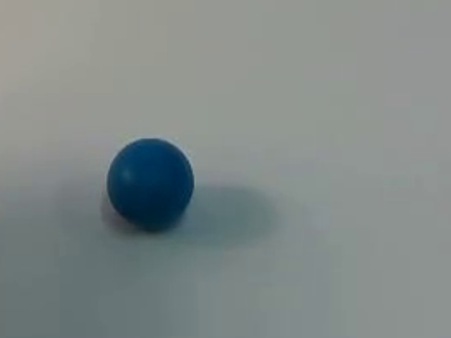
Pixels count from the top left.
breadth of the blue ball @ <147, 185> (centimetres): 4
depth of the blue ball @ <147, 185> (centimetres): 47
